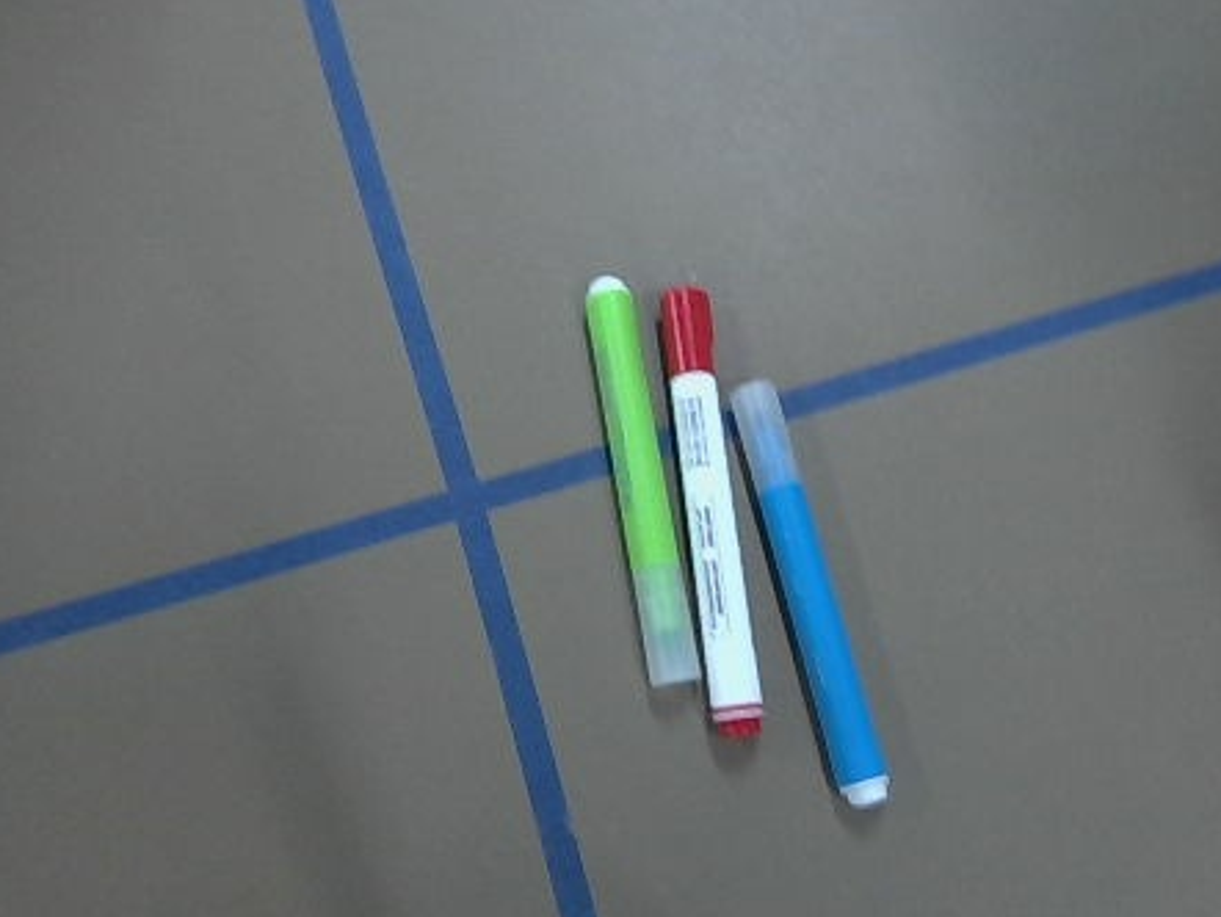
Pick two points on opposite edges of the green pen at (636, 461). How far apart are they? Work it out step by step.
Actual size ≈ 13.3 cm
Opposite edges: (605, 276), (675, 682)
Apparent size = √((675 - 605)² + (682 - 276)²) = 412 px
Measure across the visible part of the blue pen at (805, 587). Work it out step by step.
Actual size ≈ 13.4 cm
Opposite edges: (746, 386), (869, 805)
Apparent size = √((869 - 746)² + (805 - 386)²) = 437 px
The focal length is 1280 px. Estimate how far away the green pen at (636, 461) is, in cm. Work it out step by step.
Depth = focal length × actual size / apparent size = 1280 × 13.3 / 412 = 41.3 cm
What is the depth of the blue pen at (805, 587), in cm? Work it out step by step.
Depth = focal length × actual size / apparent size = 1280 × 13.4 / 437 = 39.2 cm
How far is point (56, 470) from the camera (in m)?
0.402
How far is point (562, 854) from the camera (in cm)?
37.6
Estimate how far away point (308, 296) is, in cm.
42.8
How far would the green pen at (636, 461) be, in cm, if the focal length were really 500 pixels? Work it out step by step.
Depth = focal length × actual size / apparent size = 500 × 13.3 / 412 = 16.1 cm
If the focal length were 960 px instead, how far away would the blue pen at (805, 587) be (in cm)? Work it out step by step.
Depth = focal length × actual size / apparent size = 960 × 13.4 / 437 = 29.4 cm
